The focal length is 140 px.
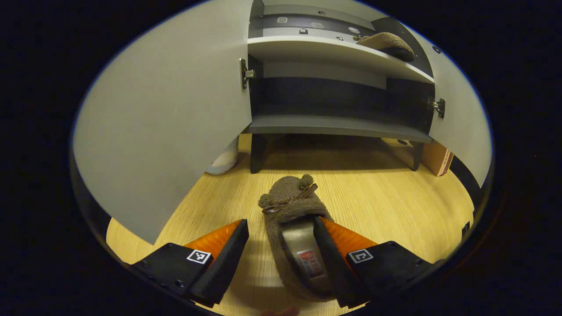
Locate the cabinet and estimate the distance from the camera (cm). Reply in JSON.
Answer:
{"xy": [333, 127], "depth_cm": 31.4}

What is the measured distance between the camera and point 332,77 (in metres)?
0.447

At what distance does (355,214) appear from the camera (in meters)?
0.238

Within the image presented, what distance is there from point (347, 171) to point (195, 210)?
397mm

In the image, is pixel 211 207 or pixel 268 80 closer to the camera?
pixel 211 207

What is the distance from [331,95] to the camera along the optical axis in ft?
1.672

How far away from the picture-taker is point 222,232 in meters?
0.108

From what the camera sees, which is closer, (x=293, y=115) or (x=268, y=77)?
(x=293, y=115)

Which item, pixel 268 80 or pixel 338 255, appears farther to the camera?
pixel 268 80

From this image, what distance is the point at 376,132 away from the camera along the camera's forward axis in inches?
11.63

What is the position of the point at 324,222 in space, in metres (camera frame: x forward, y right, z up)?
(0.128, 0.045, -0.072)

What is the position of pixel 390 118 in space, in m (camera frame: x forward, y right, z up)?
(0.404, 0.434, 0.187)

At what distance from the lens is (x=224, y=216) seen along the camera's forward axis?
24.8cm

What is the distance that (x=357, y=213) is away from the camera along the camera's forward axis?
0.780 ft

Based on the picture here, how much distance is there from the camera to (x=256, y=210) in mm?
263

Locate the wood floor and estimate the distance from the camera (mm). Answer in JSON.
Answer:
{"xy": [395, 206], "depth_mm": 232}

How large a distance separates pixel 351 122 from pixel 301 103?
0.831ft

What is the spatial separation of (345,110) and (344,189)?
0.339m

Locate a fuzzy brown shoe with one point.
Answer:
(292, 210)
